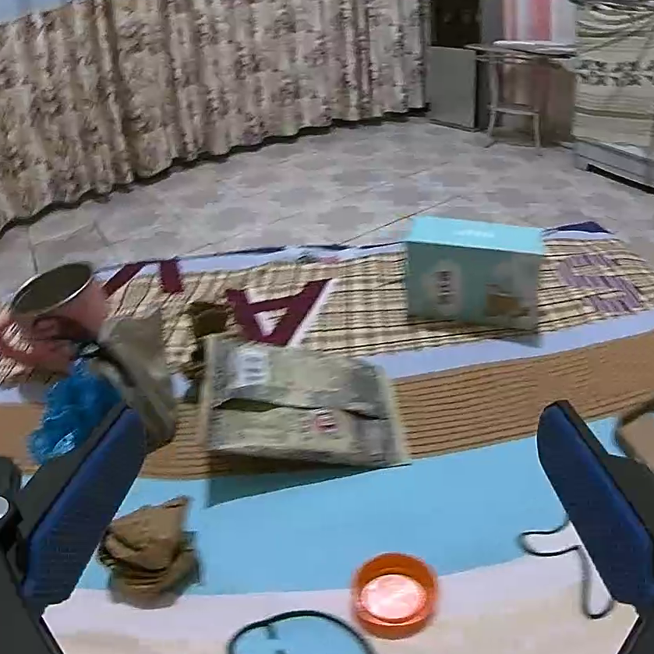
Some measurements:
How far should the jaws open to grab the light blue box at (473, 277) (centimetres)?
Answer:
~10.6 cm
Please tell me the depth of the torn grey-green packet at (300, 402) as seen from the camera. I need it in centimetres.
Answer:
~28.0 cm
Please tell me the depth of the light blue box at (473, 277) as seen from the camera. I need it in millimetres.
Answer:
~359 mm
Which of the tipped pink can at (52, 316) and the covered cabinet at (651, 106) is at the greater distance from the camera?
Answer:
The covered cabinet
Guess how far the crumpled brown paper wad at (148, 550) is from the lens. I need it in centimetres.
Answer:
~18.4 cm
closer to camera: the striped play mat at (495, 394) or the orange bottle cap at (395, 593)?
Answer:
The orange bottle cap
